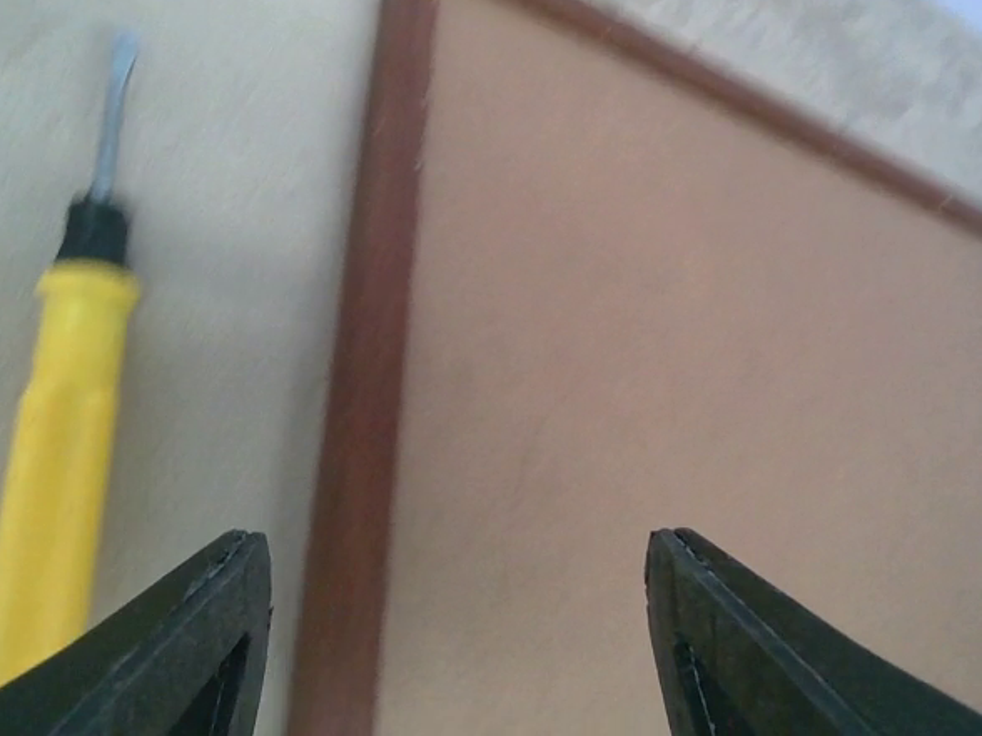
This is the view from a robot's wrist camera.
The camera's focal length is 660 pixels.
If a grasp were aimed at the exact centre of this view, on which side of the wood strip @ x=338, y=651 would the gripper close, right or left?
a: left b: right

b

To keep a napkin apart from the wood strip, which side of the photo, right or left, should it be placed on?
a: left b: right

b

